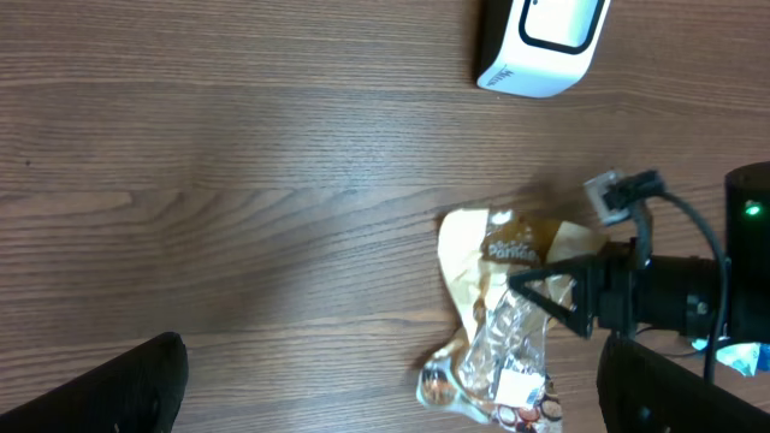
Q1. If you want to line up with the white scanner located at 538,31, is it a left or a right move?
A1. Right

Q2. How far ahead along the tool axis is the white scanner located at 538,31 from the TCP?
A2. 0.289 m

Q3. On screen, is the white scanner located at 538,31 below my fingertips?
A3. No

